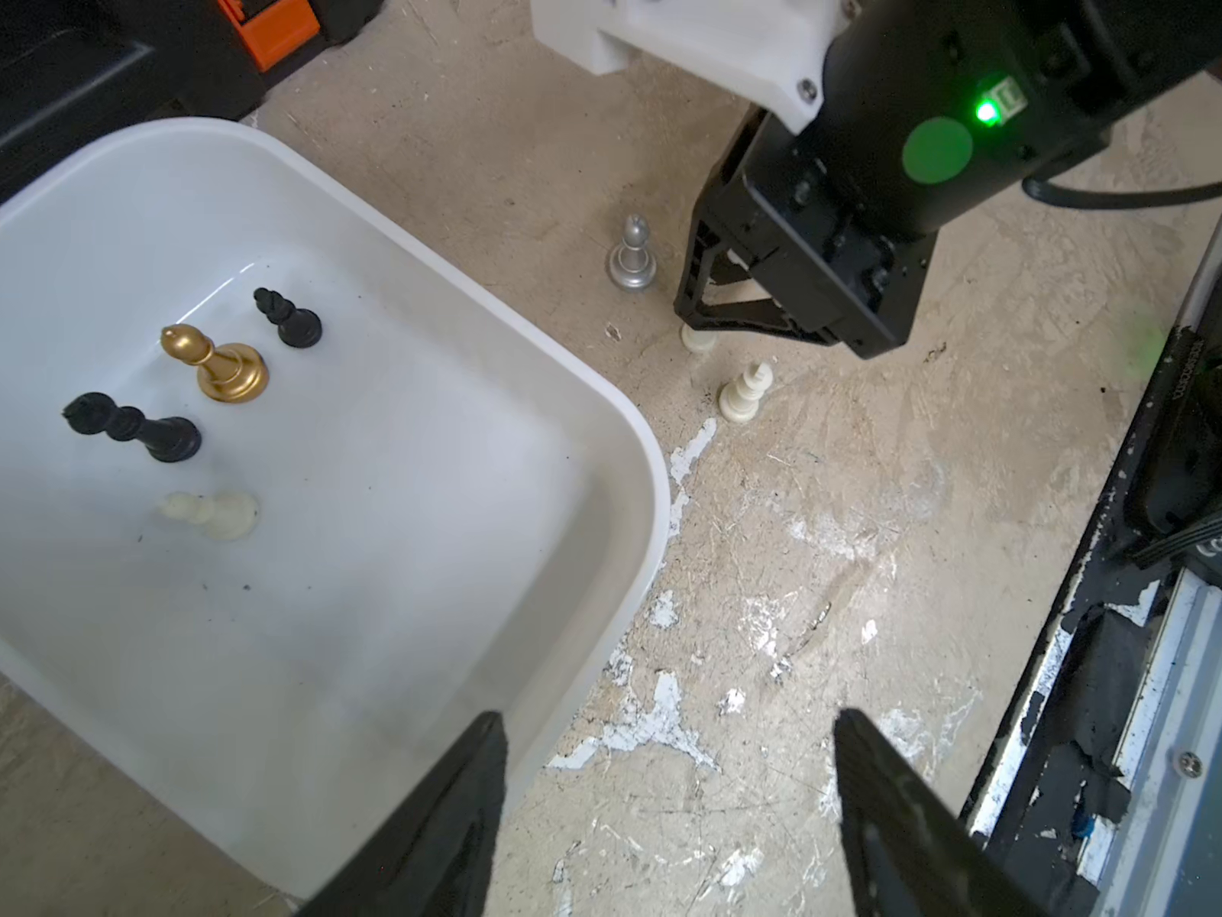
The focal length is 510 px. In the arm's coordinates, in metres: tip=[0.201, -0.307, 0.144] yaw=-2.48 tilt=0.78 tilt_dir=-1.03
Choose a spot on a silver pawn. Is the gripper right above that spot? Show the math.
Silver pawn: pixel (632, 257)
Spot straight below the gripper: (640, 673)
Gap right in the image ≈ -0.008 m
Gap up in the image ≈ 0.181 m
Image right, in the arm's axes = (cos(yaw), sin(yaw)) = (cos(-2.48), sin(-2.48)) = (-0.789, -0.614)
Image up, in the arm's axes = (-sin(yaw), cos(yaw)) = (0.614, -0.789)
Move = gap right × image right + gap up × image up = -0.008 × (-0.789, -0.614) + 0.181 × (0.614, -0.789) = (0.117, -0.138) m
Goal = tip + move = (0.201, -0.307) + (0.117, -0.138) = (0.318, -0.445) m
Distance to move = √(0.117² + (-0.138)²) = 0.181 m
Lined up (within 0.02 m)? 0.181 ≥ 0.02, so no
